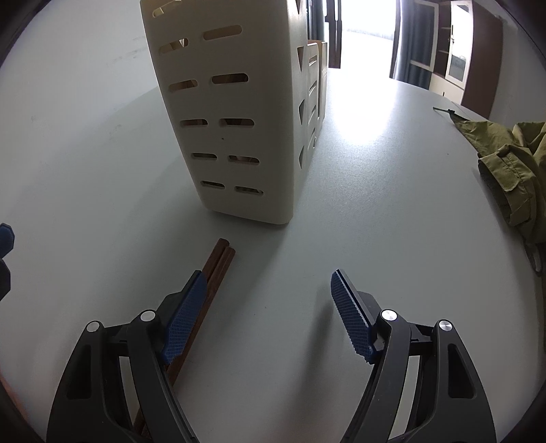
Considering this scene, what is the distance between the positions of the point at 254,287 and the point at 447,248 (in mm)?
157

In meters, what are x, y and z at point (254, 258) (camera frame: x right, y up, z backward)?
(-0.013, -0.024, -0.140)

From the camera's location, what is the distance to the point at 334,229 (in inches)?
5.90

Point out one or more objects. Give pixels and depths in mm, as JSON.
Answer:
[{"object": "table", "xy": [375, 211], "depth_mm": 158}, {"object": "cream holder", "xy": [239, 112], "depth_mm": 91}]

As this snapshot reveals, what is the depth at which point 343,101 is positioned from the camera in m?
0.320

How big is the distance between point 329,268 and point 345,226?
38 mm

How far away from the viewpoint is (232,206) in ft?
0.488

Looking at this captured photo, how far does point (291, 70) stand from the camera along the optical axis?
75 mm

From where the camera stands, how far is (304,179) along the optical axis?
0.585 ft

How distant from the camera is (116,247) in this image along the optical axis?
15.3cm

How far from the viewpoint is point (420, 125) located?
26.7cm

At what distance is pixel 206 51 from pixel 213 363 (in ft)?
0.527

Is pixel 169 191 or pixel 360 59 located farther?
pixel 360 59

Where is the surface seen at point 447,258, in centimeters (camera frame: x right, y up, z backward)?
(14.0, -2.9, -12.3)

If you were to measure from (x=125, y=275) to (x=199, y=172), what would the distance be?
4.11 inches

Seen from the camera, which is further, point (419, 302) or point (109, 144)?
point (109, 144)

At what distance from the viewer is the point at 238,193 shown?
0.137m
